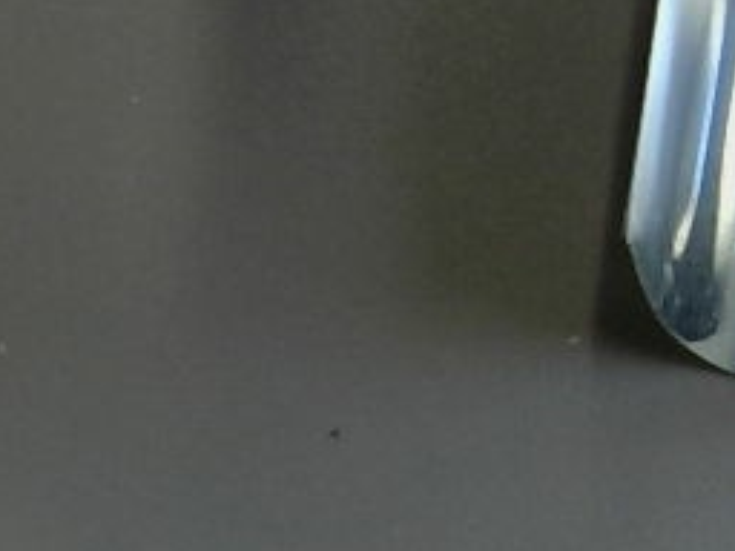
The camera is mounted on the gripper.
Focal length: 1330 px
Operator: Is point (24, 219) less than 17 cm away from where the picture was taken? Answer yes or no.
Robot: No
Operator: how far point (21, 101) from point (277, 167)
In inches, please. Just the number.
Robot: 1.9
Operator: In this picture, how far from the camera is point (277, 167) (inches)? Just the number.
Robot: 9.1
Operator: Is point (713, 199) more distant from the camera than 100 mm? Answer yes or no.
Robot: Yes
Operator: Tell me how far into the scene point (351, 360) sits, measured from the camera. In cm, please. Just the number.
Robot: 23.0
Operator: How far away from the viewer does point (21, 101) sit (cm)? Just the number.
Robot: 23.2
